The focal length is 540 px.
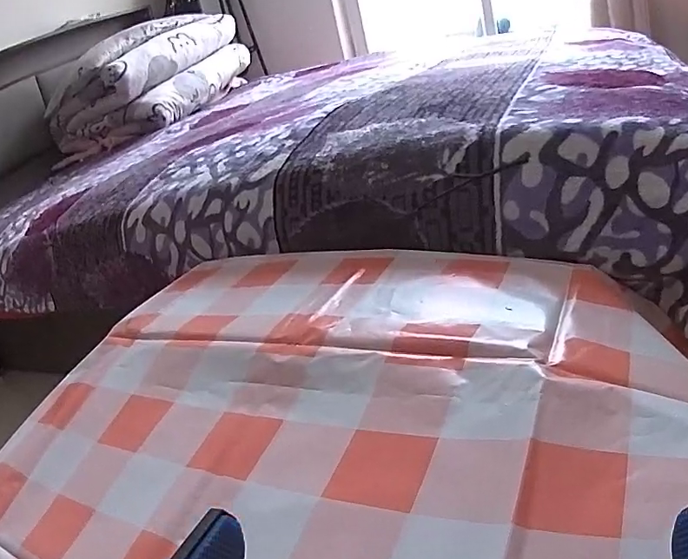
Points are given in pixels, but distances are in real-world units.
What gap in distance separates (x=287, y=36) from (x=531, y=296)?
2652mm

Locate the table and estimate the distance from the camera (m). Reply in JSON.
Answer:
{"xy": [383, 487], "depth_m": 0.282}

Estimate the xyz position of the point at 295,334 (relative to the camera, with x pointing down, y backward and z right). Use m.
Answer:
(0.043, -0.426, -0.039)

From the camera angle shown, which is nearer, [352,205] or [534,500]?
[534,500]

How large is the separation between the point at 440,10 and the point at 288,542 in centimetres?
265.5

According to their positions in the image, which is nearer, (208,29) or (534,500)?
(534,500)

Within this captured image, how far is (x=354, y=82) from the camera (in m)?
1.206

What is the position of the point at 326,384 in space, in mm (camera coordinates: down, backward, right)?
(73, -372, -13)

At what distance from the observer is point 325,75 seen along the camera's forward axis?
5.157 feet

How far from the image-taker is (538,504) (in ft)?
0.782

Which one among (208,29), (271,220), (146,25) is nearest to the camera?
(271,220)

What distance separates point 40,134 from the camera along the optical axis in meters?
1.758

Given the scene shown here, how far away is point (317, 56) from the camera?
2.668m

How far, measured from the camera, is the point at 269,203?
63.5cm

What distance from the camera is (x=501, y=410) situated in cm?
30.1

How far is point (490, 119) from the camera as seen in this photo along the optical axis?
0.578 m

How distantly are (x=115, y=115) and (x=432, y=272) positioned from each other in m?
1.566

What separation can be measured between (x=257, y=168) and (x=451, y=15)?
2.189m
